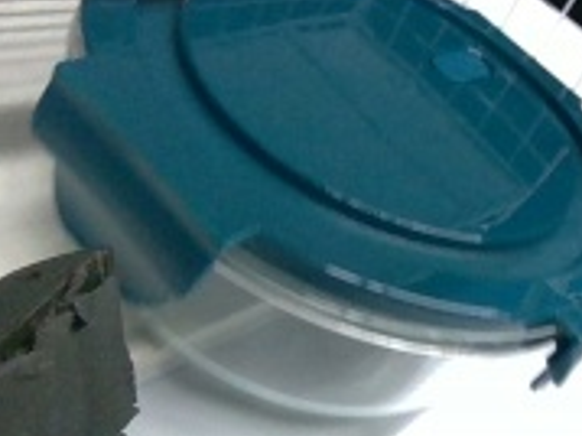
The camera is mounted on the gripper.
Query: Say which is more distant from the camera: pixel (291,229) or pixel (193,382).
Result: Pixel (193,382).
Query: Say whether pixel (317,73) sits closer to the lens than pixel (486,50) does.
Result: Yes.
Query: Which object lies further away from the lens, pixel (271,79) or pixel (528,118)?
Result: Pixel (528,118).
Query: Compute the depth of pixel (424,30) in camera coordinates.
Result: 216 millimetres.
